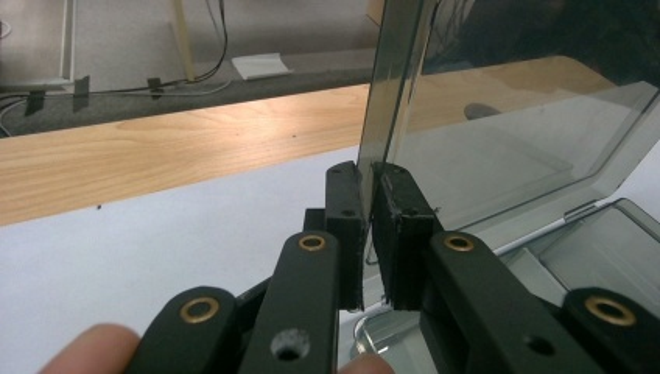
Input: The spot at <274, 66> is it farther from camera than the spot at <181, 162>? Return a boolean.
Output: true
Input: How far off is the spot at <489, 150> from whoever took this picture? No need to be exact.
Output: 17 cm
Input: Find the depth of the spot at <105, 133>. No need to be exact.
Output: 27 cm
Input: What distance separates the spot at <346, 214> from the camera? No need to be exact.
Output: 9 cm
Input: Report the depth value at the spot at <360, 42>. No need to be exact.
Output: 192 cm
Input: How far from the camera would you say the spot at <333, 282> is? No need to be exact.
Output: 6 cm
